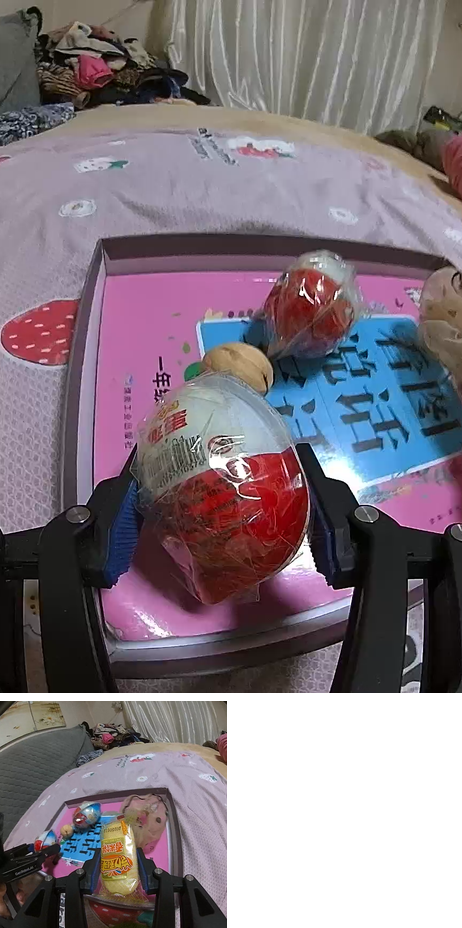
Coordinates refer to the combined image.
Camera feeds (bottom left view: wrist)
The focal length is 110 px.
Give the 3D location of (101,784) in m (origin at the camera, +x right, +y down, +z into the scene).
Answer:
(-0.045, -0.109, 0.373)

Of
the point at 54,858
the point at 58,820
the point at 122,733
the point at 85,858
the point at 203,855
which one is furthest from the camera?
the point at 122,733

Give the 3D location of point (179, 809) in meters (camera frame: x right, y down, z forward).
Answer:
(0.135, -0.012, 0.192)

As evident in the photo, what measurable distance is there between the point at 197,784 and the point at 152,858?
253 mm

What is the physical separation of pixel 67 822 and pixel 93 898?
0.729 ft

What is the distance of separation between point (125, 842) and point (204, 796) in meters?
0.240

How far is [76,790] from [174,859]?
0.408m

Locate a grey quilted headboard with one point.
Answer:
(16, 771)

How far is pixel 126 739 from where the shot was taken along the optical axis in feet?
4.513

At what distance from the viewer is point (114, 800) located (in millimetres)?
274

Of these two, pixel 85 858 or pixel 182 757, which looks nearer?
pixel 85 858

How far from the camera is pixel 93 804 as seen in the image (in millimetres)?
221

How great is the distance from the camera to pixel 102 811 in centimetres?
26.6

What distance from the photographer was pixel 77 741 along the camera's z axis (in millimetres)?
1068

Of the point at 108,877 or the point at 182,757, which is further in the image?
the point at 182,757

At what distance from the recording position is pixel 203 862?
0.104 metres

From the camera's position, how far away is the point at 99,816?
23.5 centimetres

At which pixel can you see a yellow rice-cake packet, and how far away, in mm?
(118,853), 98 mm

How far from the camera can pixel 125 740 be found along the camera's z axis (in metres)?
1.379
